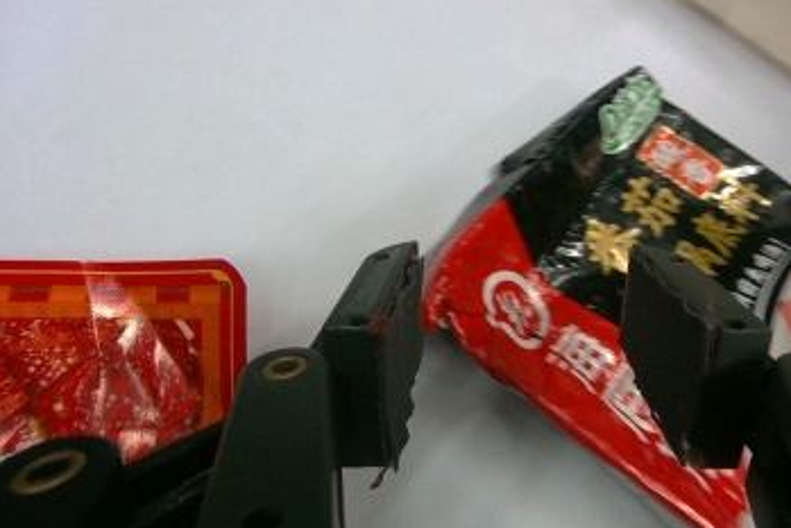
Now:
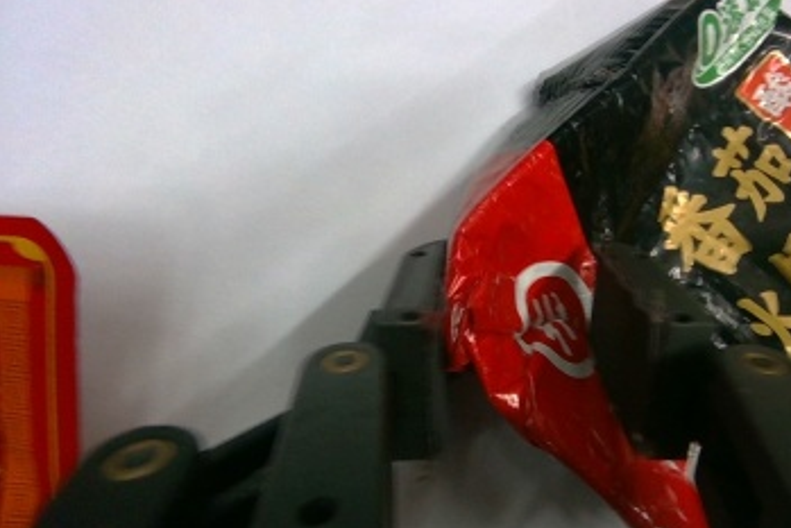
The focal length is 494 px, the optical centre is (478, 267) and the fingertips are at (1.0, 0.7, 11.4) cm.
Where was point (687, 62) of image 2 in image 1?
[595, 139]
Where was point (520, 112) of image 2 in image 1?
[489, 183]
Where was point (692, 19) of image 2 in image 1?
[596, 112]
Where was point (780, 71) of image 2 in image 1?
[667, 138]
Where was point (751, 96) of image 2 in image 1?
[647, 156]
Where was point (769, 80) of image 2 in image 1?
[659, 145]
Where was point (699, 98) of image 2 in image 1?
[609, 161]
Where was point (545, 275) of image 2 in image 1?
[504, 279]
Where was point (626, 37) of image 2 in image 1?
[556, 126]
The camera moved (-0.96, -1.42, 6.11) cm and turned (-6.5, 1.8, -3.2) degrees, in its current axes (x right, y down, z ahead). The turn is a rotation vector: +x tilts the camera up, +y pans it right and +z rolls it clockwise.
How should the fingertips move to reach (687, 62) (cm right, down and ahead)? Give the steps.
In image 1: (595, 139)
Lens distortion: small
Without the rotation = (595, 139) rotated by (6.5, -1.8, 3.2) degrees = (591, 85)
Parallax in x = 591 - 687 = -96 px
Pixels from centre = 591 - 478 = 113 px
Depth = (focal length * move right - pixels from centre * move ahead) / parallax = (494 * (-0.96) - 113 * 6.11) / (-96) = (-474.24 - 690.43) / (-96) = -1164.67 / (-96) = 12.1 cm
Right of the camera = (x - centre x) * depth / focal length = (687 - 478) * 12.1 / 494 = 5.1 cm
Down from the camera = (y - centre y) * depth / focal length = (62 - 267) * 12.1 / 494 = -5.0 cm
From the fingertips = (right, down, depth) - fingertips = (5.1, -5.0, 12.1) - (1.0, 0.7, 11.4) = (4.1, -5.7, 0.7) cm
Would closing now pinch that exact spot? no
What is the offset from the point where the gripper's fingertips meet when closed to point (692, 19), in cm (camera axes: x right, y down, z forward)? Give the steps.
In image 1: (596, 112)
Lens distortion: small
Without the rotation = (596, 112) rotated by (6.5, -1.8, 3.2) degrees = (595, 56)
Parallax in x = 595 - 692 = -97 px
Pixels from centre = 595 - 478 = 117 px
Depth = (focal length * move right - pixels from centre * move ahead) / parallax = (494 * (-0.96) - 117 * 6.11) / (-97) = (-474.24 - 714.87) / (-97) = -1189.11 / (-97) = 12.3 cm
Right of the camera = (x - centre x) * depth / focal length = (692 - 478) * 12.3 / 494 = 5.3 cm
Down from the camera = (y - centre y) * depth / focal length = (19 - 267) * 12.3 / 494 = -6.2 cm
From the fingertips = (right, down, depth) - fingertips = (5.3, -6.2, 12.3) - (1.0, 0.7, 11.4) = (4.3, -6.9, 0.9) cm
Would closing now pinch that exact spot? no
